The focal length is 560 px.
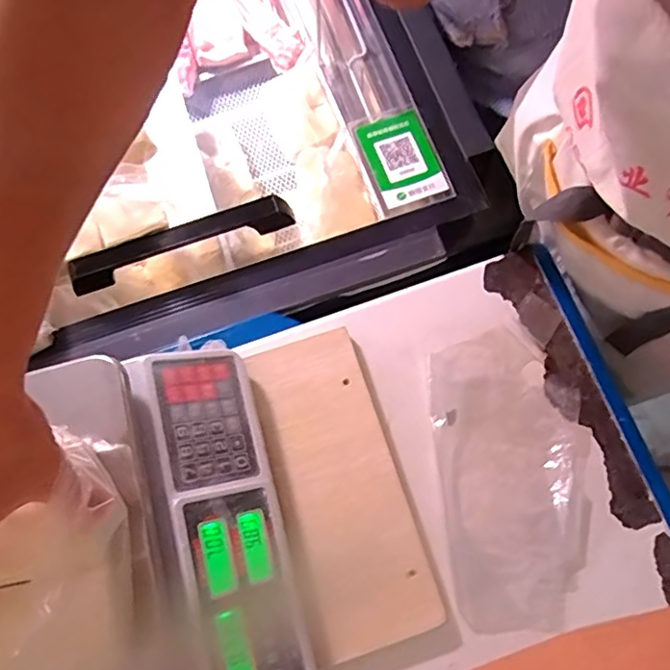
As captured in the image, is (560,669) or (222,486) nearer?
(560,669)

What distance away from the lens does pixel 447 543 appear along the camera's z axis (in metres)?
0.52

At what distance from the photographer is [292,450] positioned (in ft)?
1.79

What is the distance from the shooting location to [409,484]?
21.11 inches

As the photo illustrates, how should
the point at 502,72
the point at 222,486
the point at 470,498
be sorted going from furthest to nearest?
the point at 502,72 > the point at 470,498 > the point at 222,486

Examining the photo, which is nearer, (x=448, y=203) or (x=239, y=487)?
(x=239, y=487)

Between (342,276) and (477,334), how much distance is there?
0.581 feet

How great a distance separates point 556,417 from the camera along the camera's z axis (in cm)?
56.0

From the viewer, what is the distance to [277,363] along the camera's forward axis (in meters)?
0.58

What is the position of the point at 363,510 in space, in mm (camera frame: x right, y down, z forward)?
(27, 168, 528)

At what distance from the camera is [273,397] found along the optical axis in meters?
0.57

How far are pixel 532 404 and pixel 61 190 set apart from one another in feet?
1.51

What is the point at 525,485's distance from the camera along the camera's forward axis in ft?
1.78

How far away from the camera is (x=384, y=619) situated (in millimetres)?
497

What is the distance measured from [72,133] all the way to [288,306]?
1.276ft

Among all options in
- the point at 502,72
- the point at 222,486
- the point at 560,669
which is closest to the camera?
the point at 560,669

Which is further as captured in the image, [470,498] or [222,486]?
[470,498]

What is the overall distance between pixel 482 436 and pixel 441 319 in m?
0.13

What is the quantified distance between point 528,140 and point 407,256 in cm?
18.2

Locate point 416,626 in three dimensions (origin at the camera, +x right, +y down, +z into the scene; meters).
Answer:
(0.074, 0.264, 0.495)

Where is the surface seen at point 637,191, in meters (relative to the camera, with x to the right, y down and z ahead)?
(0.201, -0.095, 0.368)

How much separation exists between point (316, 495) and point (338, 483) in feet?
0.08

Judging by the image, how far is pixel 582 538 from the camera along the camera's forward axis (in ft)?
1.73
